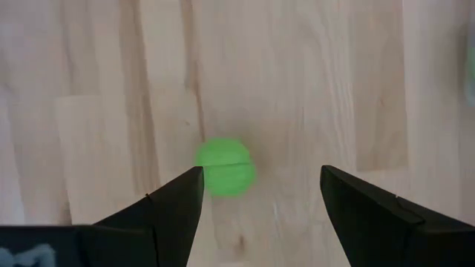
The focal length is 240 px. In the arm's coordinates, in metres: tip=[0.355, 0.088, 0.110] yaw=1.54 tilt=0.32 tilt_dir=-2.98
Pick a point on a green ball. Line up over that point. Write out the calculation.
Green ball: at (223, 156)
Going straight down, the gripper lands at: (257, 148)
Error right in the image ≈ -0.027 m
Error up in the image ≈ -0.003 m
Image right, in the arm's axes = (cos(yaw), sin(yaw)) = (cos(1.54), sin(1.54)) = (0.031, 1.000)
Image up, in the arm's axes = (-sin(yaw), cos(yaw)) = (-1.000, 0.031)
Move = error right · image right + error up · image up = -0.027 · (0.031, 1.000) + (-0.003) · (-1.000, 0.031) = (0.002, -0.027) m
Target = tip + move = (0.355, 0.088) + (0.002, -0.027) = (0.357, 0.061) m
Length of the move = √(0.002² + (-0.027)²) = 0.027 m
Already lined up (within 0.02 m)? 0.027 ≥ 0.02, so no
